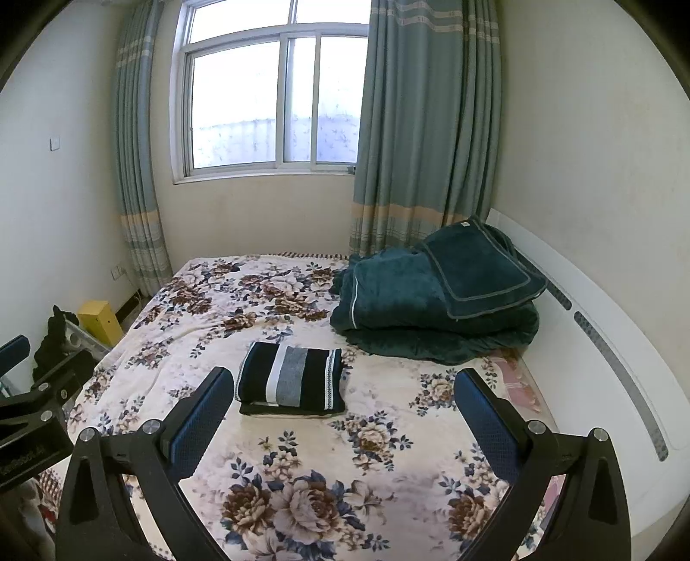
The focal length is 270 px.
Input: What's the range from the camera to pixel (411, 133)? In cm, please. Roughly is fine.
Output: approx. 127 centimeters
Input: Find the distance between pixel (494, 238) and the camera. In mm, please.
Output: approx. 1052 millimeters
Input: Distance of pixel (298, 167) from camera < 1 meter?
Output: no
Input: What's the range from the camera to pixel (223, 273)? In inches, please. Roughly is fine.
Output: approx. 53 inches
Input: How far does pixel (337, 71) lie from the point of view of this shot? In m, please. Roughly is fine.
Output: approx. 1.24 meters
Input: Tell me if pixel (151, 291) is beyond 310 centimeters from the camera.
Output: no
